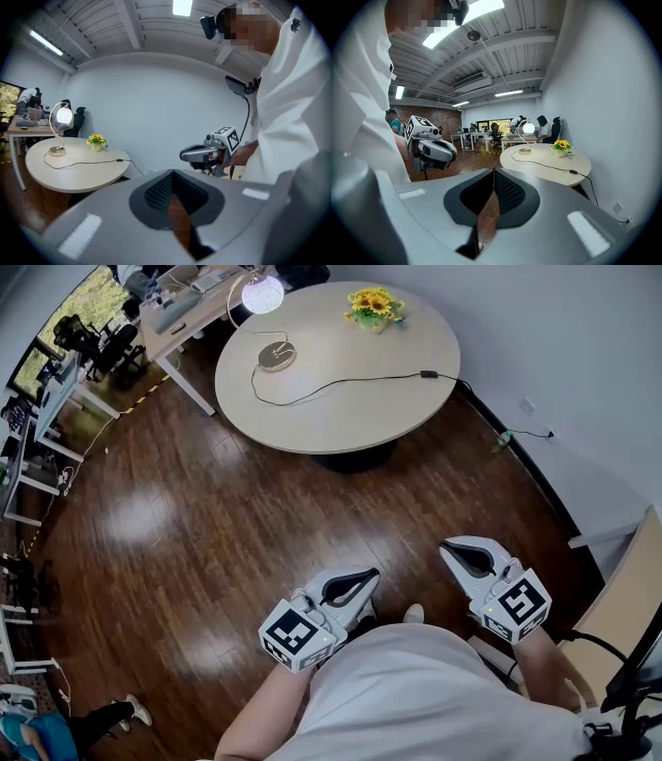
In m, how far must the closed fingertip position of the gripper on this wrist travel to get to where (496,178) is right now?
0.017

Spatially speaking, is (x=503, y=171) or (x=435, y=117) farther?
(x=435, y=117)

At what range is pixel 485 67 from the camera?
2.082 metres

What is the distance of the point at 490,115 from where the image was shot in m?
4.580

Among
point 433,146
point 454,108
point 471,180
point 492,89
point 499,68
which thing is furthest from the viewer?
point 454,108

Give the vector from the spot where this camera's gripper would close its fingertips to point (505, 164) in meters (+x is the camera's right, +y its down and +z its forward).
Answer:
(0.086, 0.243, 0.544)

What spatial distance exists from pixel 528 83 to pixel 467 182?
3.946 m

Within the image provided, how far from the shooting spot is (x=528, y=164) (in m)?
0.607

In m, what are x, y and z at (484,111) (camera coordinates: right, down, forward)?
(-0.740, -1.128, 4.660)

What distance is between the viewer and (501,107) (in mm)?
4339

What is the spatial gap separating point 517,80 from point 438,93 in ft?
11.873

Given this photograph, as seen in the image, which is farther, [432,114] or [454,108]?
[454,108]

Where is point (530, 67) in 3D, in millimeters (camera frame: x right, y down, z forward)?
(1128, -2148, 2094)

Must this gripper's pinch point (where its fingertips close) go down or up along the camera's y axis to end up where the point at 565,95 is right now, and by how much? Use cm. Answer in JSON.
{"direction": "up", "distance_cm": 80.9}

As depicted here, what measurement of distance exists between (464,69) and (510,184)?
9.948 feet

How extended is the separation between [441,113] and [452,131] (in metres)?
1.357

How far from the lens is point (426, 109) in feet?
11.057

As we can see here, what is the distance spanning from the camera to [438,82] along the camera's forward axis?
2320mm

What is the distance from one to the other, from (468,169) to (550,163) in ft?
6.235

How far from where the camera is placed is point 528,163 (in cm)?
62.5

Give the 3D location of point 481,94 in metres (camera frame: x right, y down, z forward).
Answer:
(-0.824, -1.952, 3.965)

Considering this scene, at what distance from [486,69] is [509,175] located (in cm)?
296.6

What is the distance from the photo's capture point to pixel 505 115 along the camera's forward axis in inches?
169.31

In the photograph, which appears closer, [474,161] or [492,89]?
[474,161]

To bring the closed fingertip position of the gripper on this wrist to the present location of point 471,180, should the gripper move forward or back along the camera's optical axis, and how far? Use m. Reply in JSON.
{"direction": "back", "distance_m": 0.036}

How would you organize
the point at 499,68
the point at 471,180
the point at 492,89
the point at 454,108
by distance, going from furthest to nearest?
the point at 454,108 → the point at 492,89 → the point at 499,68 → the point at 471,180

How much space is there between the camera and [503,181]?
0.081 meters
